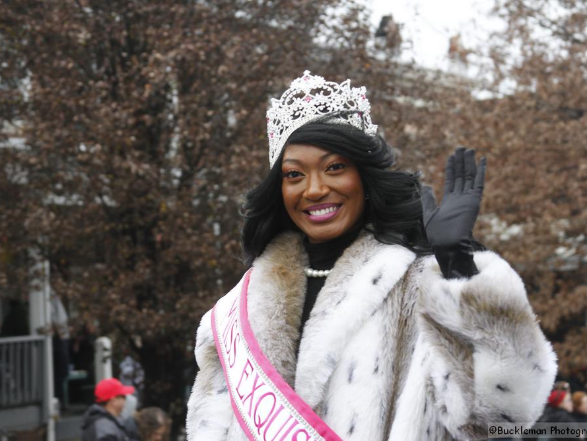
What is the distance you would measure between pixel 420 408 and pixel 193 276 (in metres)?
6.69

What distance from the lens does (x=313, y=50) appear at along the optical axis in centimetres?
920

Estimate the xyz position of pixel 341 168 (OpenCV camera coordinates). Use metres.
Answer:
(0.15, -0.16, 2.68)

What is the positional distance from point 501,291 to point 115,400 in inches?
204

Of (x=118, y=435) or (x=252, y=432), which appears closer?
(x=252, y=432)

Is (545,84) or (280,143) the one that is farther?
(545,84)

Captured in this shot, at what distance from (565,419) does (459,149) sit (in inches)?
240

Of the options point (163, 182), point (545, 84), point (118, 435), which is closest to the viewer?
point (118, 435)

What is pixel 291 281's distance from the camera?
9.21 feet

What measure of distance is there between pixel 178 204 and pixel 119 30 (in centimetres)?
189

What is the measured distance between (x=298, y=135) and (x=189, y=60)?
581 cm

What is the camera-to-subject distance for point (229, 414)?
2.82m

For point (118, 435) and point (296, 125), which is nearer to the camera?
point (296, 125)

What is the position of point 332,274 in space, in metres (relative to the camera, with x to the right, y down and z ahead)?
(0.12, 0.16, 2.68)

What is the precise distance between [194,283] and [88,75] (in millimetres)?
2361

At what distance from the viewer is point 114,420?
21.7 feet

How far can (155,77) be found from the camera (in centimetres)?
797

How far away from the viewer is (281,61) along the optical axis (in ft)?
28.7

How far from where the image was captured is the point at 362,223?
2.76 meters

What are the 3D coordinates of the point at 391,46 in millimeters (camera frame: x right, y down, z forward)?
(1080, -1919, 9638)

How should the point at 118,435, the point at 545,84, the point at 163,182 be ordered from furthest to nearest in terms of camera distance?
the point at 545,84 > the point at 163,182 > the point at 118,435

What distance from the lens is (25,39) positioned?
8.83 metres

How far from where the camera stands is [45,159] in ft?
27.0
